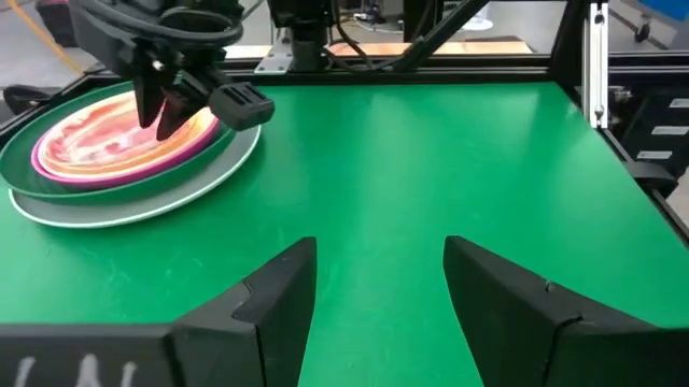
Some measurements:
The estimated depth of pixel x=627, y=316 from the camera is 6.1 centimetres.
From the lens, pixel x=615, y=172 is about 33.3 centimetres away.
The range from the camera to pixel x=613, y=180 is 32.6 centimetres.
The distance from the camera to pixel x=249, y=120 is 27.2 centimetres.
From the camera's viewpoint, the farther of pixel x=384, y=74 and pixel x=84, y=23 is pixel x=384, y=74.
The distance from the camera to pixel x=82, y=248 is 30.6 centimetres.
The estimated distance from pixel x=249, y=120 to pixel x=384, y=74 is 29.0 centimetres.
